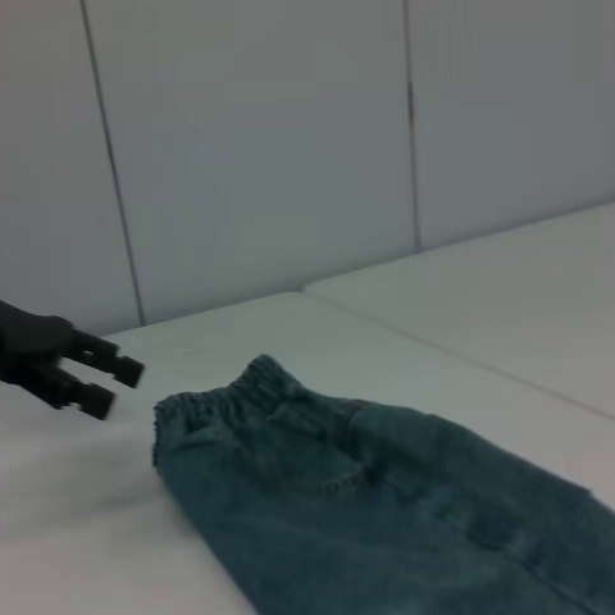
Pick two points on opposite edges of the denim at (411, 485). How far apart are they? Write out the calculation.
True size ~ 26.1 cm
Edges: (167, 485), (573, 485)
Apparent size = 573 - 167 = 406 px
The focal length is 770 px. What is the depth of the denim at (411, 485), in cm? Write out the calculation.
Depth = focal length * true size / apparent size = 770 * 26.1 / 406 = 49.5 cm
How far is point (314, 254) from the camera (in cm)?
98.6
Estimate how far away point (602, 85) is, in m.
1.10
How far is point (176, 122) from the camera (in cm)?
86.5
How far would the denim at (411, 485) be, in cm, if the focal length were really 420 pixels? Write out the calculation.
Depth = focal length * true size / apparent size = 420 * 26.1 / 406 = 27.0 cm
